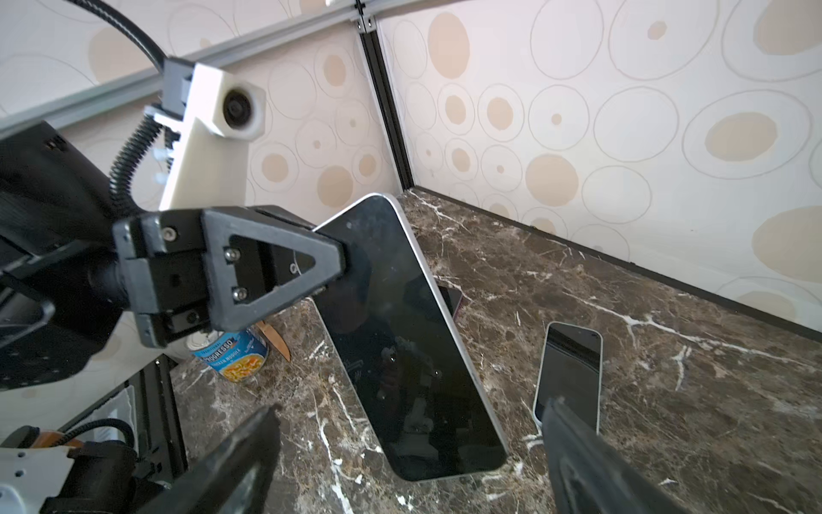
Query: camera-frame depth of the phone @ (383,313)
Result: 158 millimeters
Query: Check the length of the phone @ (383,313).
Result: 149 millimeters
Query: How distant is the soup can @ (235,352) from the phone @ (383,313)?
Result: 456 millimeters
